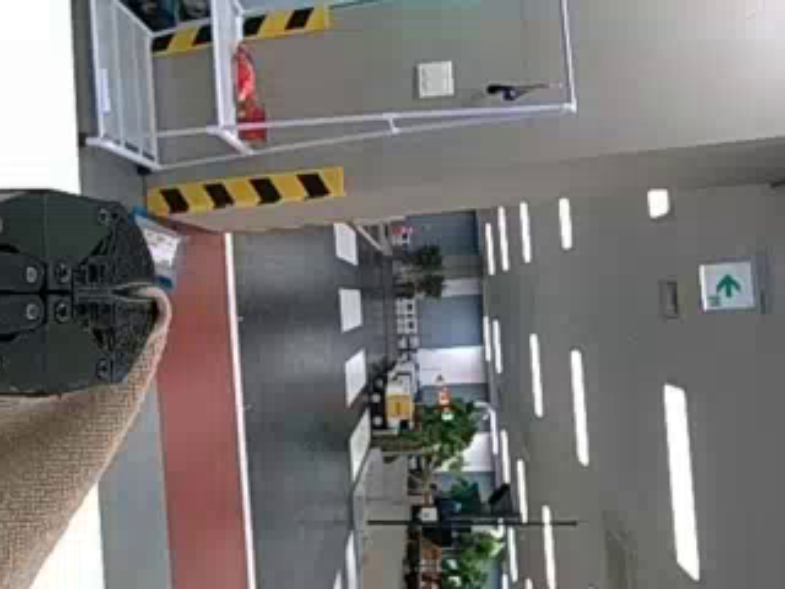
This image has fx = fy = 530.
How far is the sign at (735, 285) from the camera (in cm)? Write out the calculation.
Real size ≈ 23.2 cm
Endpoints: (703, 289), (754, 284)
Apparent size = √((754 - 703)² + (289 - 284)²) = 51 px
Depth = focal length · real size / apparent size = 530 · 23.2 / 51 = 241.1 cm
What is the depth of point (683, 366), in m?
3.458
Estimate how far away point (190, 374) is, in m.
2.451
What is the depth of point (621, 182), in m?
2.258
